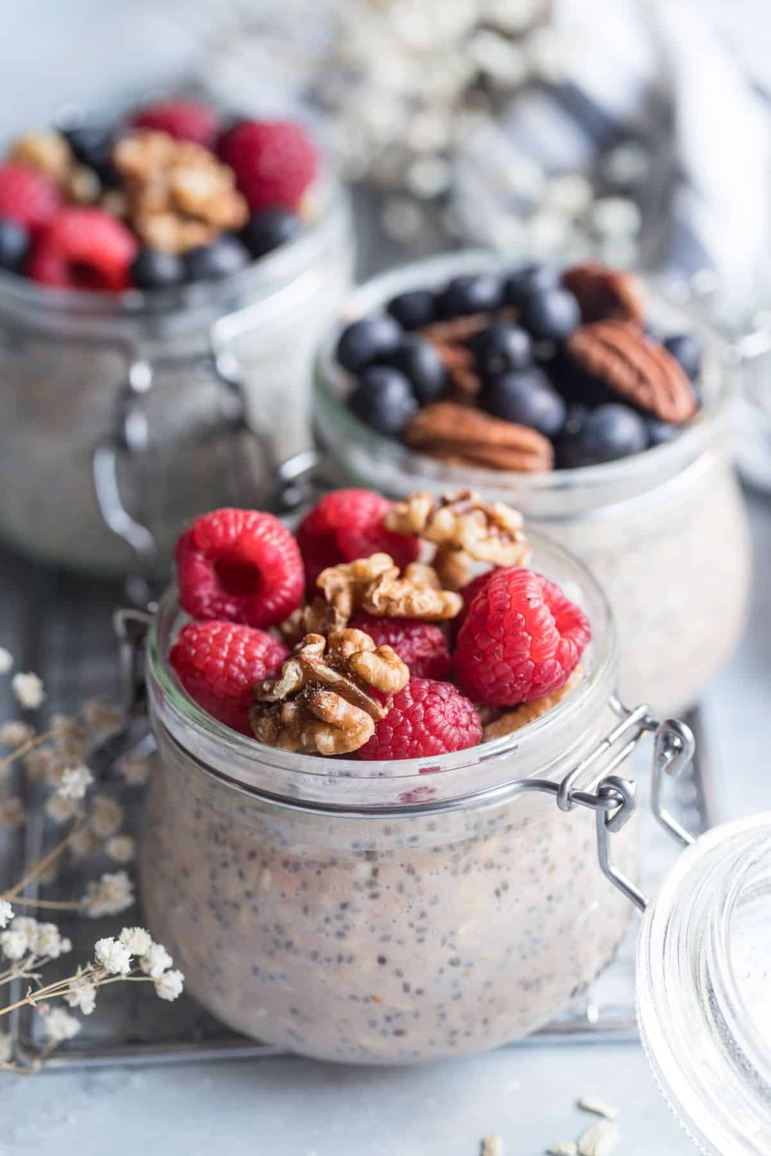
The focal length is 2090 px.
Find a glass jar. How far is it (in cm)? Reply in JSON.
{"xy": [385, 872], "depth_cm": 36.2}
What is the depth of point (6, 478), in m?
0.502
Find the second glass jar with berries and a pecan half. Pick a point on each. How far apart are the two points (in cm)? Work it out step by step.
Second glass jar with berries: pixel (564, 410), depth ≈ 44.8 cm
Pecan half: pixel (477, 439), depth ≈ 43.2 cm
Difference in the image plane ≈ 2.1 cm
Depth difference = 44.8 − 43.2 = 1.6 cm
Distance = √(difference in the image plane² + depth difference²) = √(2.1² + 1.6²) = 2.6 cm
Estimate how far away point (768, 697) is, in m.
0.490
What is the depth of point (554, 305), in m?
0.452
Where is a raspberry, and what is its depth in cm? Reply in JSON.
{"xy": [518, 639], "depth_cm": 35.4}
